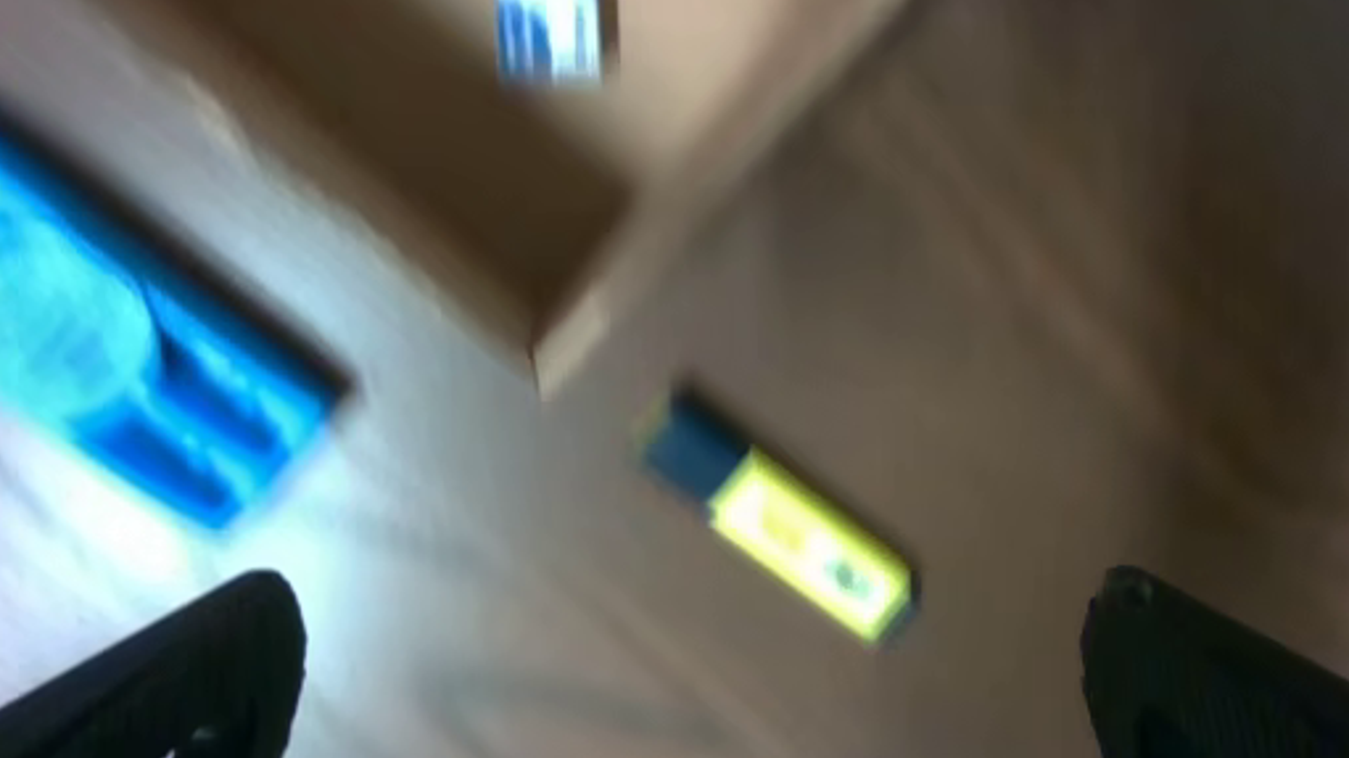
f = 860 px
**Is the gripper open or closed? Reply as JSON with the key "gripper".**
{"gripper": "open"}

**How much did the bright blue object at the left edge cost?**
I can't tell its price from the photo.

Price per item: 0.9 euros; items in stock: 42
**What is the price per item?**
0.9 euros

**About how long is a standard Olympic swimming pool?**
50 metres

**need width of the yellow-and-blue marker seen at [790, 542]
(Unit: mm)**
36 mm

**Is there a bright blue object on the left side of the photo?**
Yes, there is.

